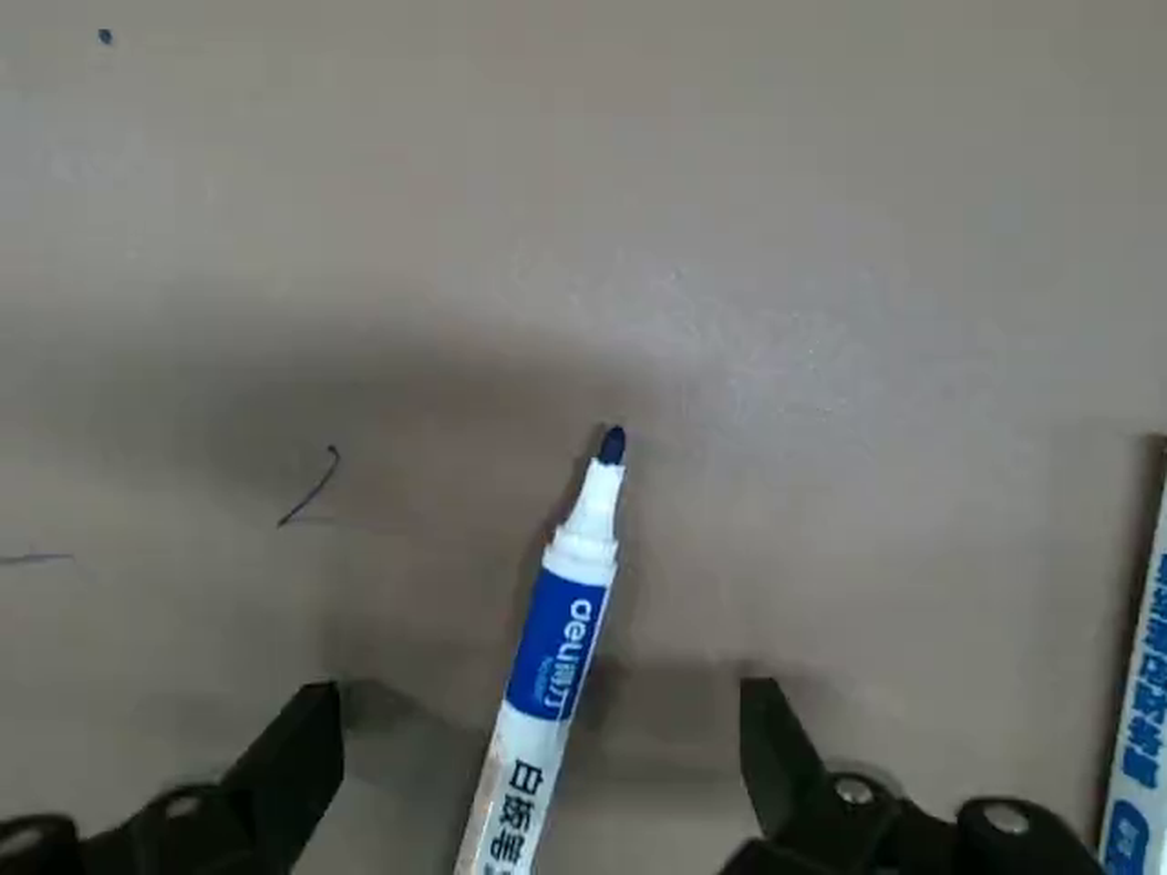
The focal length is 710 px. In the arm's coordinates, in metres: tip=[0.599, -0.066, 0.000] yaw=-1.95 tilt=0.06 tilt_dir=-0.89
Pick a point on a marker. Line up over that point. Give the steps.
Marker: at (557, 657)
Where the gripper would land: (547, 687)
Error right in the picture: about 0.003 m
Error up in the picture: about 0.014 m
Picture right, in the arm's axes = (cos(yaw), sin(yaw)) = (cos(-1.95), sin(-1.95)) = (-0.370, -0.929)
Picture up, in the arm's axes = (-sin(yaw), cos(yaw)) = (0.929, -0.370)
Move = error right * picture right + error up * picture up = 0.003 * (-0.370, -0.929) + 0.014 * (0.929, -0.370) = (0.012, -0.008) m
Target = tip + move = (0.599, -0.066) + (0.012, -0.008) = (0.611, -0.074) m
Distance to move = sqrt(0.012^2 + (-0.008)^2) = 0.014 m
Lined up to begin with (within 0.02 m)? 0.014 < 0.02, so yes
